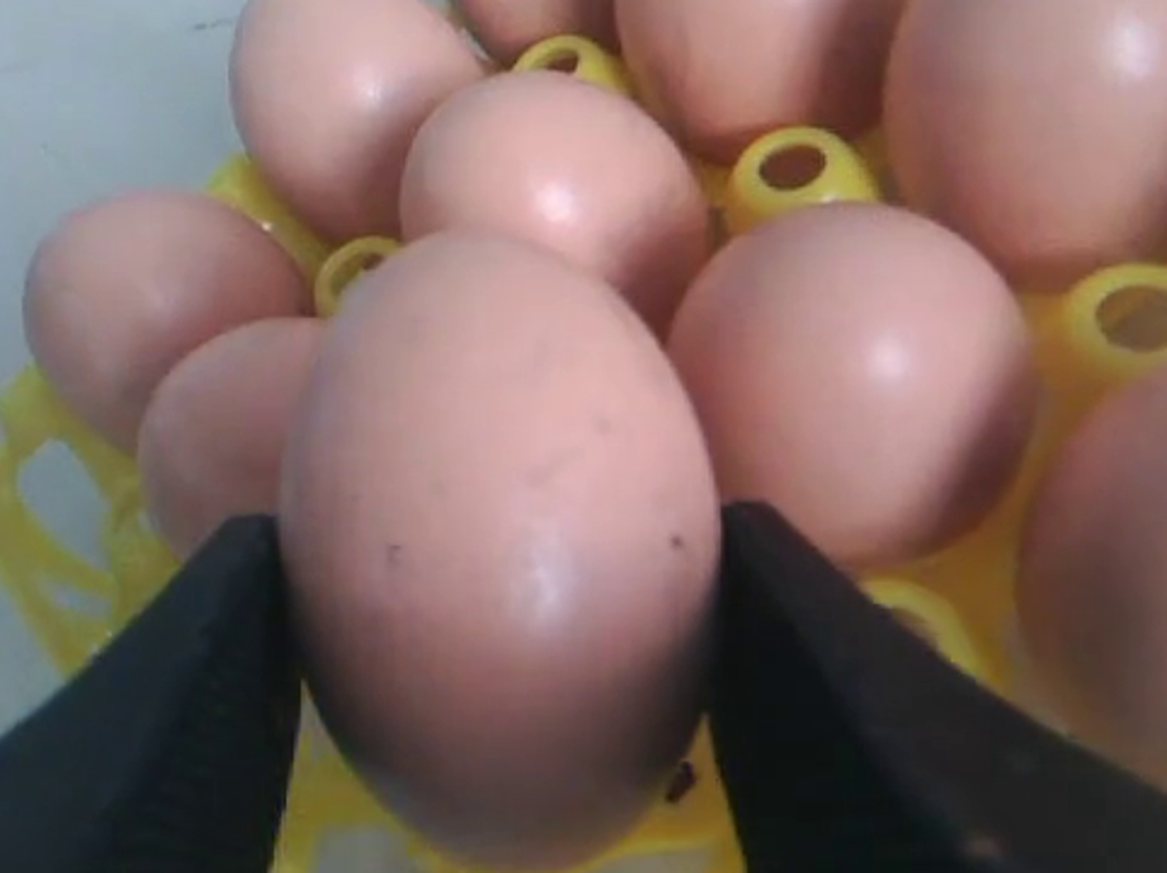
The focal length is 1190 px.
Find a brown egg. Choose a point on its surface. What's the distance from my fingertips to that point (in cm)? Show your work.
Where the fingertips would meet: at (497, 601), depth ≈ 12.0 cm
Brown egg: at (501, 544), depth ≈ 9.4 cm
Forward = object depth - fingertip depth = 9.4 - 12.0 = -2.6 cm
Right of the fingertips ≈ 0.0 cm
Down from the fingertips ≈ -1.2 cm
Distance = √(forward² + right² + down²) = √((-2.6)² + 0.0² + (-1.2)²) = 2.9 cm
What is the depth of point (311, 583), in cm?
10.1
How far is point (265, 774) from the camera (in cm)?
10.5
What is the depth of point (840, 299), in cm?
12.3
